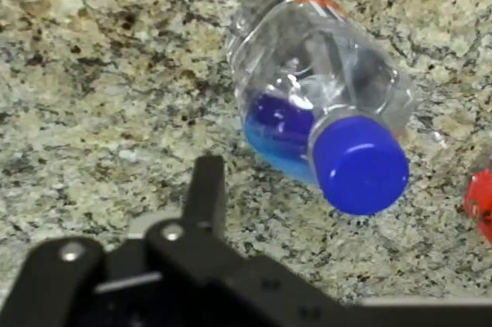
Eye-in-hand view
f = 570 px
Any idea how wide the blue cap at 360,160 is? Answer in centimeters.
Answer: 3.0 cm.
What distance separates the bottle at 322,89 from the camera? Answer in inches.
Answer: 8.8 in.
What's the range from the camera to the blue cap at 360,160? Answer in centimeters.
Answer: 18.6 cm.
